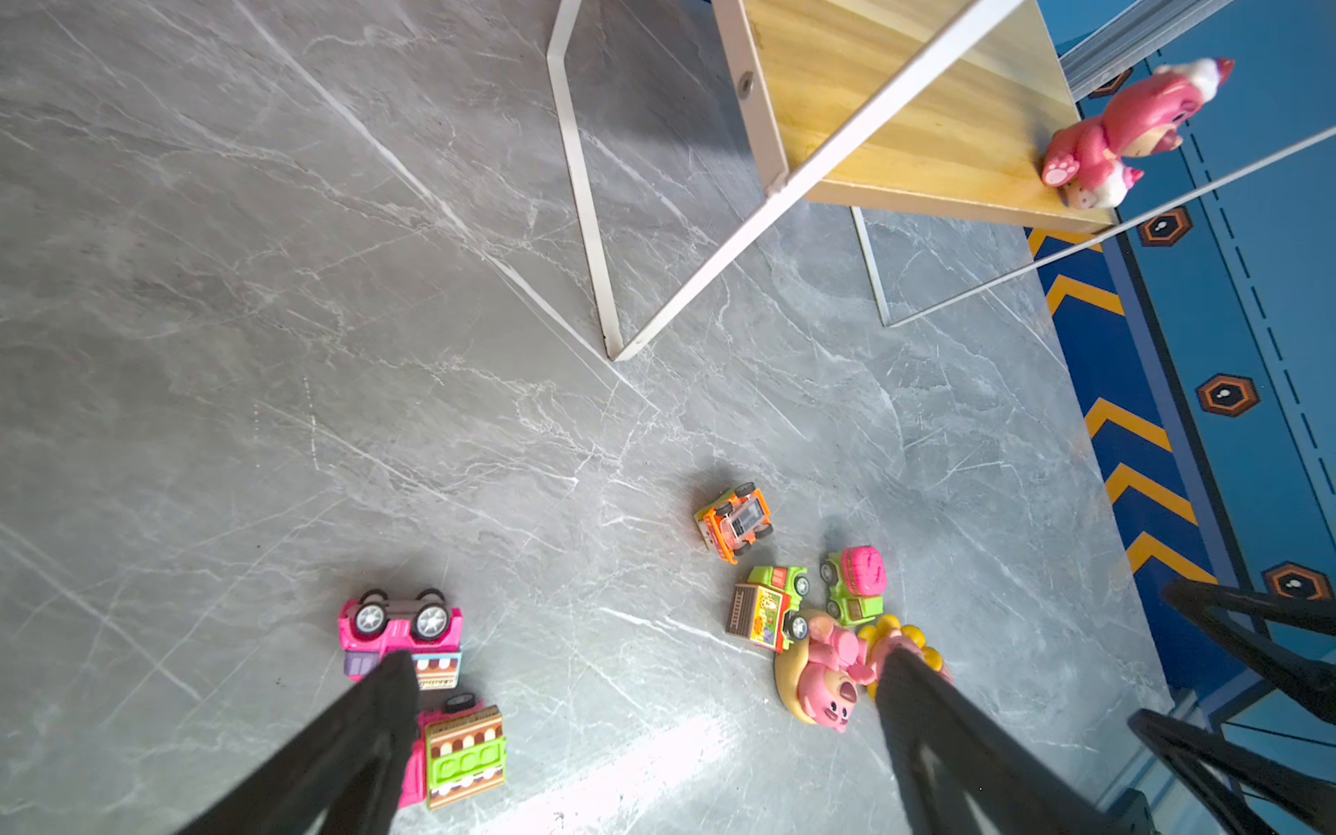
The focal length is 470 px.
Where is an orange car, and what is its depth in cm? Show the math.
Location: (730, 520)
Edges: (707, 544), (766, 504)
Span in the image = √((766 − 707)² + (544 − 504)²) = 71 px
Actual span ≈ 4.5 cm
Distance from the camera = focal length × actual span / span in the image = 470 × 4.5 / 71 = 29.8 cm
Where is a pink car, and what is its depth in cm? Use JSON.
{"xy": [383, 624], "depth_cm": 18.6}
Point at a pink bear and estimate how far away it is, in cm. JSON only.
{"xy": [1134, 129], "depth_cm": 22.2}
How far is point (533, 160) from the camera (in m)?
0.297
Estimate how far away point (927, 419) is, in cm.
43.1
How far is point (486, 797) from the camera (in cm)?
21.4
